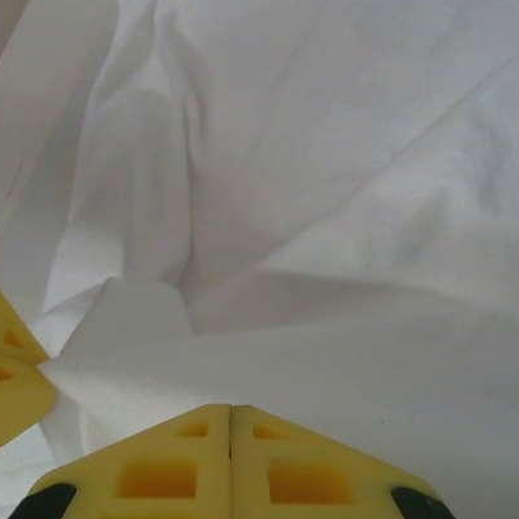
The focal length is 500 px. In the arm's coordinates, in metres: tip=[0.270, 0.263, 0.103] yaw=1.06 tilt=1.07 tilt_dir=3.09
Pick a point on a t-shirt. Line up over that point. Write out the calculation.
T-shirt: pixel (395, 174)
Where the gripper would land: (395, 451)
Error right in the picture: about 0.013 m
Error up in the picture: about 0.094 m
Picture right, in the arm's axes = (cos(yaw), sin(yaw)) = (cos(1.06), sin(1.06)) = (0.489, 0.872)
Picture up, in the arm's axes = (-sin(yaw), cos(yaw)) = (-0.872, 0.489)
Move = error right * picture right + error up * picture up = 0.013 * (0.489, 0.872) + 0.094 * (-0.872, 0.489) = (-0.076, 0.057) m
Goal = tip + move = (0.270, 0.263) + (-0.076, 0.057) = (0.194, 0.320) m
Distance to move = sqrt((-0.076)^2 + 0.057^2) = 0.095 m
Lined up to begin with (within 0.02 m)? 0.095 >= 0.02, so no
